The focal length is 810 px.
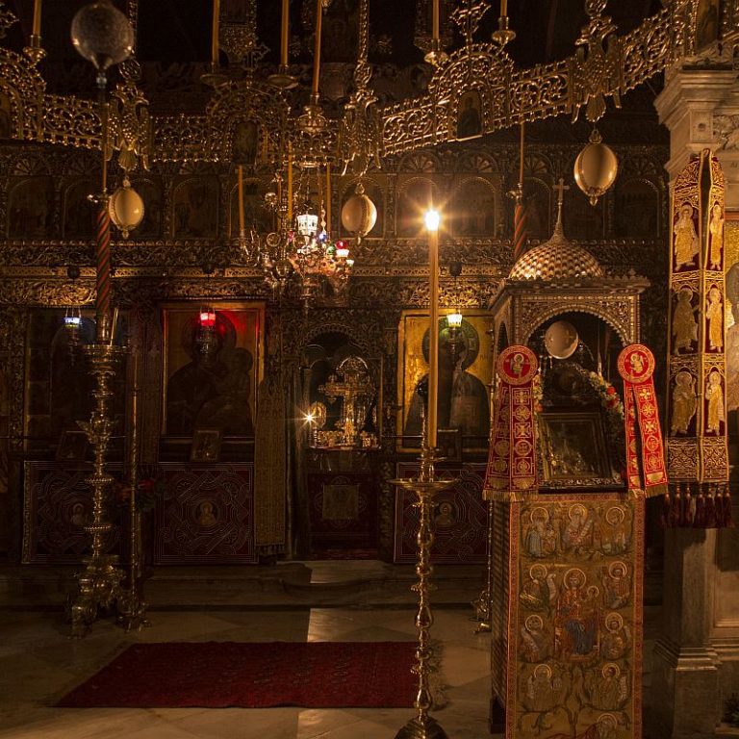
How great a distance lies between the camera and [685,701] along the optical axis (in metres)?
4.04

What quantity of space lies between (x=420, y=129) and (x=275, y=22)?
5.34 metres

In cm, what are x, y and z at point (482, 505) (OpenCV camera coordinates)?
(112, 135, 800)

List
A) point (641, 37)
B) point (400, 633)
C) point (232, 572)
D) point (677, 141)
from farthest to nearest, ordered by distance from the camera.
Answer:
point (232, 572) → point (400, 633) → point (677, 141) → point (641, 37)

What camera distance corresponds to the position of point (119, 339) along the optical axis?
8.18 meters

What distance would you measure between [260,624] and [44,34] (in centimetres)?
621

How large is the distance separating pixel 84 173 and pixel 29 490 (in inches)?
126

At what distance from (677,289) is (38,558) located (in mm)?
6560

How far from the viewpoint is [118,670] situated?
5.18 metres

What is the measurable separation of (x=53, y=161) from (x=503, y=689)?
6.77 meters

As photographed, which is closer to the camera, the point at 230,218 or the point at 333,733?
the point at 333,733

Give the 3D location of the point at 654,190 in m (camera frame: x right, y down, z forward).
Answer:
(2.81, -1.77, 7.93)

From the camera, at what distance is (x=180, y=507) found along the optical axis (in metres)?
7.99

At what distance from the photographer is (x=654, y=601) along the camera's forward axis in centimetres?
714

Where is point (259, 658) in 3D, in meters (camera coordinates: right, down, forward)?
(-0.75, 1.97, 5.49)

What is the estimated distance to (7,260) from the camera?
7969mm

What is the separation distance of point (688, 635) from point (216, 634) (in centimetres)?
356

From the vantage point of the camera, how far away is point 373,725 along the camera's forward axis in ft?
13.8

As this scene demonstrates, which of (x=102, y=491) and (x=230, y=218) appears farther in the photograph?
(x=230, y=218)

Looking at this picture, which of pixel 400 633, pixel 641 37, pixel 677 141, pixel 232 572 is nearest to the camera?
pixel 641 37

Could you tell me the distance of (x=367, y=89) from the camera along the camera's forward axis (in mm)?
3822

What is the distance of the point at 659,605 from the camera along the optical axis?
709 centimetres

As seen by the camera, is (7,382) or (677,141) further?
(7,382)
